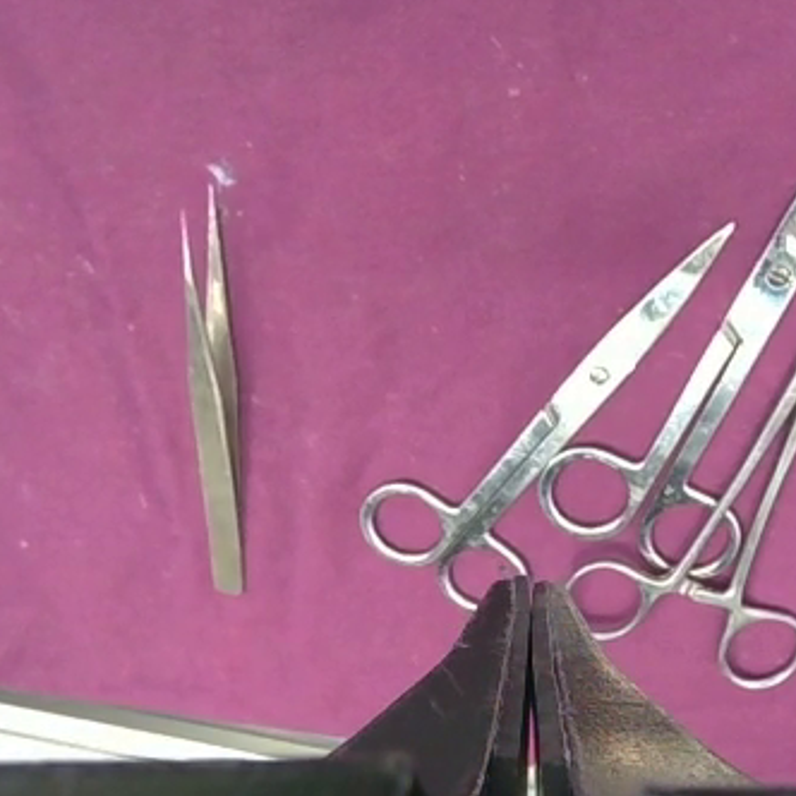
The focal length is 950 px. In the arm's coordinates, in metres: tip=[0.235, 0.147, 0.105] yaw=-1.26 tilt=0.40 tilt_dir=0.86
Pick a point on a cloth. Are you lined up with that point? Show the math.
Cloth: pixel (475, 111)
Spot straight below the gripper: (620, 362)
Offset right in the picture ≈ -0.034 m
Offset up in the picture ≈ 0.057 m
Picture right, in the arm's axes = (cos(yaw), sin(yaw)) = (cos(-1.26), sin(-1.26)) = (0.306, -0.952)
Picture up, in the arm's axes = (-sin(yaw), cos(yaw)) = (0.952, 0.306)
Move = offset right * picture right + offset up * picture up = -0.034 * (0.306, -0.952) + 0.057 * (0.952, 0.306) = (0.044, 0.050) m
New position = tip + move = (0.235, 0.147) + (0.044, 0.050) = (0.279, 0.197) m
Length of the move = sqrt(0.044^2 + 0.050^2) = 0.067 m
Lined up (within 0.02 m)? 0.067 >= 0.02, so no
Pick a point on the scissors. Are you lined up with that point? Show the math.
Scissors: pixel (629, 339)
Spot straight below the gripper: (620, 362)
Offset right in the picture ≈ 0.002 m
Offset up in the picture ≈ 0.007 m
Picture right, in the arm's axes = (cos(yaw), sin(yaw)) = (cos(-1.26), sin(-1.26)) = (0.306, -0.952)
Picture up, in the arm's axes = (-sin(yaw), cos(yaw)) = (0.952, 0.306)
Move = offset right * picture right + offset up * picture up = 0.002 * (0.306, -0.952) + 0.007 * (0.952, 0.306) = (0.007, 0.000) m
New position = tip + move = (0.235, 0.147) + (0.007, 0.000) = (0.242, 0.147) m
Length of the move = sqrt(0.007^2 + 0.000^2) = 0.007 m
Lined up (within 0.02 m)? 0.007 < 0.02, so yes
